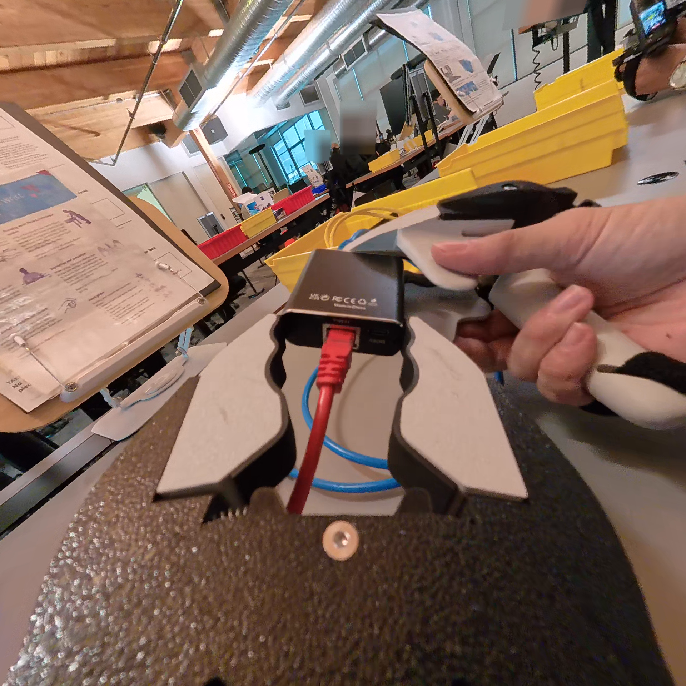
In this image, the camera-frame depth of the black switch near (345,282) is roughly 5 in.
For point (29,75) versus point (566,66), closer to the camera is point (566,66).
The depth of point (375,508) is 7 in.
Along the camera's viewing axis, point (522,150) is 20 in out.
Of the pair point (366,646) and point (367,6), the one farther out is point (367,6).
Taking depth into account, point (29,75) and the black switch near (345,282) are 249 in apart.
